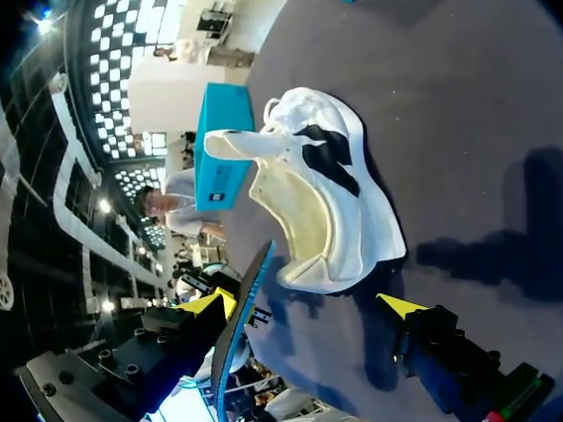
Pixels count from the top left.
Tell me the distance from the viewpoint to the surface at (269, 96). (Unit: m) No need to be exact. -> 0.46 m.
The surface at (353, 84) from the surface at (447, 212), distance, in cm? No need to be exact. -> 20 cm.
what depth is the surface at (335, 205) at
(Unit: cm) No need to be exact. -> 17 cm.
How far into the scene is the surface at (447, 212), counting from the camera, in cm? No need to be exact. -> 14 cm.
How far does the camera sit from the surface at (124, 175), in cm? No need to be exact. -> 545 cm.
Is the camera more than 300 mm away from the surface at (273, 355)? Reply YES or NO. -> YES.
